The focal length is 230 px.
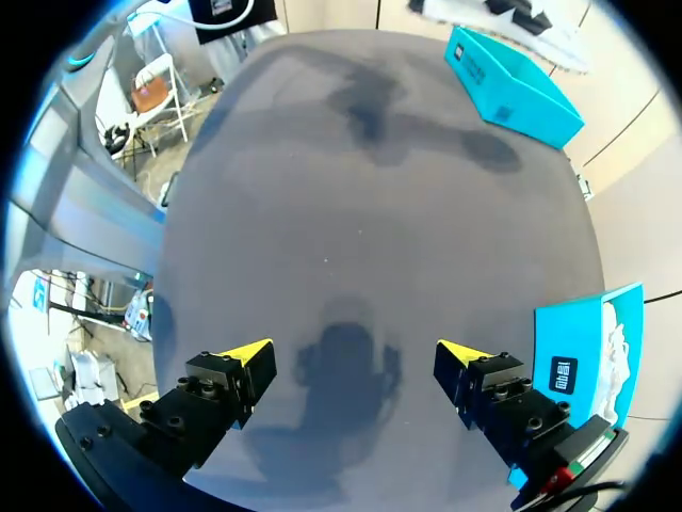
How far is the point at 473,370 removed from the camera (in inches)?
2.95

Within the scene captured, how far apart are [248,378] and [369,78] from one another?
574 millimetres

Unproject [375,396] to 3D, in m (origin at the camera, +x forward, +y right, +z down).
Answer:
(0.249, 0.026, 0.171)

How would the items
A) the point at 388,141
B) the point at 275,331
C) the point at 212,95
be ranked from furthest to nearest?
the point at 212,95
the point at 388,141
the point at 275,331

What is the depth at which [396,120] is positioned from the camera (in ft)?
1.159

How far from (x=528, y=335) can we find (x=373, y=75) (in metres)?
0.623

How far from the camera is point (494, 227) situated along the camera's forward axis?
1.006 feet

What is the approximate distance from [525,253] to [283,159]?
43.3 cm

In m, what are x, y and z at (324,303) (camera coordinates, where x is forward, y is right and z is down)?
(0.276, -0.039, 0.051)

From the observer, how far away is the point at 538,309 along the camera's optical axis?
27.2cm

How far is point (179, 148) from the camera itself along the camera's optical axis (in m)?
1.273

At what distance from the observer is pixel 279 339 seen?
0.864 ft

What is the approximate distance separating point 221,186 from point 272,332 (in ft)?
0.832

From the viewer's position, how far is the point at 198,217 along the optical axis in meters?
0.300

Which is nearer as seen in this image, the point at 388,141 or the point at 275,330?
the point at 275,330

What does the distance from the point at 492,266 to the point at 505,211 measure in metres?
0.108

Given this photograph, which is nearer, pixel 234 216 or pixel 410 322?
pixel 410 322

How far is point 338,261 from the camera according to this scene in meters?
0.288

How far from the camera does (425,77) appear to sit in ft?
1.320

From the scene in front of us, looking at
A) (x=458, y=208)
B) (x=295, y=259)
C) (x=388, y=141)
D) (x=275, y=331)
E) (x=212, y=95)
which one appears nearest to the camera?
(x=275, y=331)

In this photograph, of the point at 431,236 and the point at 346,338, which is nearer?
the point at 346,338

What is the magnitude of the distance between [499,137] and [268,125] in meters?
0.482

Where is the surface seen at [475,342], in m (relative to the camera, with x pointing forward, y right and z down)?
(0.267, 0.168, 0.112)
